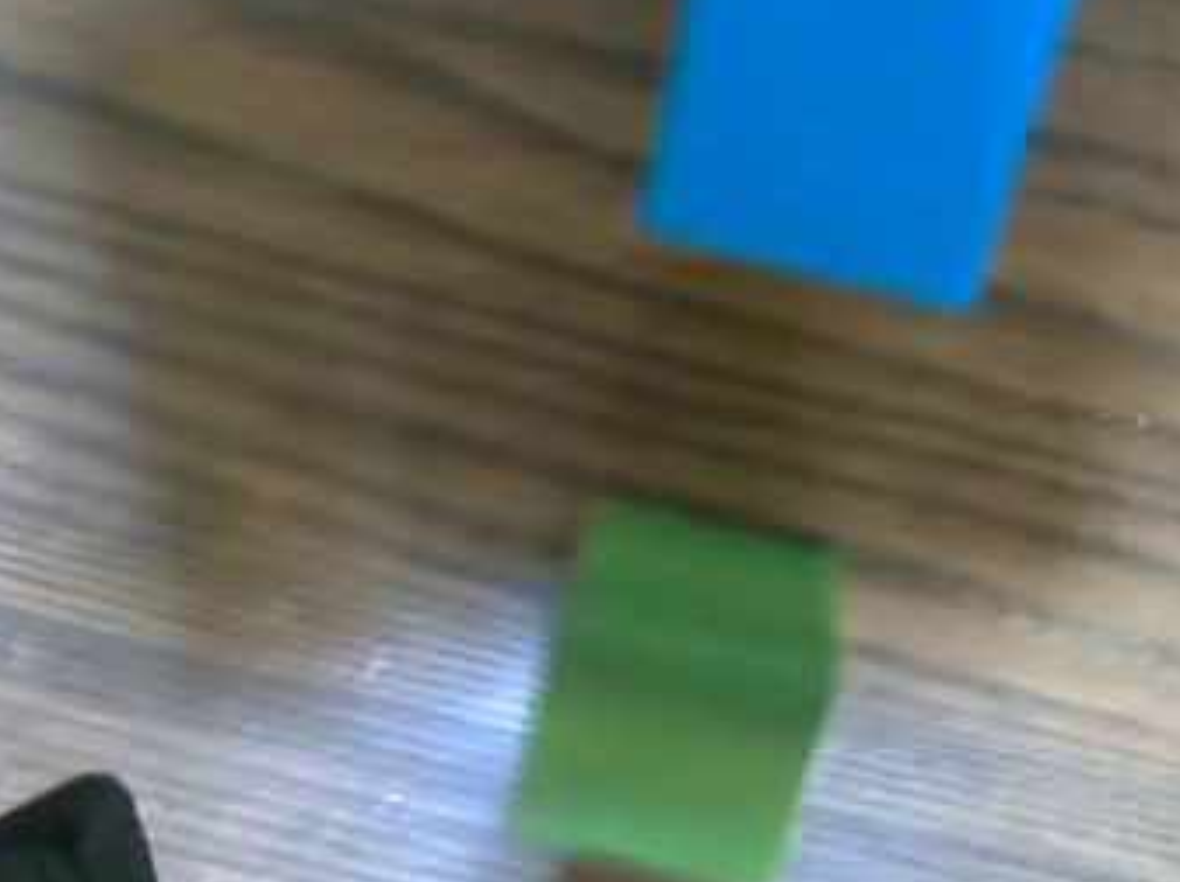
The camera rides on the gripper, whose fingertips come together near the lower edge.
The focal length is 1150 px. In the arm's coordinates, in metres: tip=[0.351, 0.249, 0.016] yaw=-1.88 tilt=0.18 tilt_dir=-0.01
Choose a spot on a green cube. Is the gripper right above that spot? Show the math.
Green cube: at (695, 645)
Where the gripper would land: (691, 813)
Error right in the image ≈ 0.000 m
Error up in the image ≈ 0.017 m
Image right, in the arm's axes = (cos(yaw), sin(yaw)) = (cos(-1.88), sin(-1.88)) = (-0.304, -0.953)
Image up, in the arm's axes = (-sin(yaw), cos(yaw)) = (0.953, -0.304)
Move = error right × image right + error up × image up = 0.000 × (-0.304, -0.953) + 0.017 × (0.953, -0.304) = (0.016, -0.005) m
Goal = tip + move = (0.351, 0.249) + (0.016, -0.005) = (0.367, 0.244) m
Length of the move = √(0.016² + (-0.005)²) = 0.017 m
Lined up (within 0.02 m)? 0.017 < 0.02, so yes
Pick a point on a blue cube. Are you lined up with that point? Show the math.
Blue cube: at (873, 15)
Where the gripper would land: (691, 813)
Error right in the image ≈ 0.012 m
Error up in the image ≈ 0.068 m
Image right, in the arm's axes = (cos(yaw), sin(yaw)) = (cos(-1.88), sin(-1.88)) = (-0.304, -0.953)
Image up, in the arm's axes = (-sin(yaw), cos(yaw)) = (0.953, -0.304)
Move = error right × image right + error up × image up = 0.012 × (-0.304, -0.953) + 0.068 × (0.953, -0.304) = (0.061, -0.032) m
Goal = tip + move = (0.351, 0.249) + (0.061, -0.032) = (0.412, 0.217) m
Length of the move = √(0.061² + (-0.032)²) = 0.069 m
Lined up (within 0.02 m)? 0.069 ≥ 0.02, so no
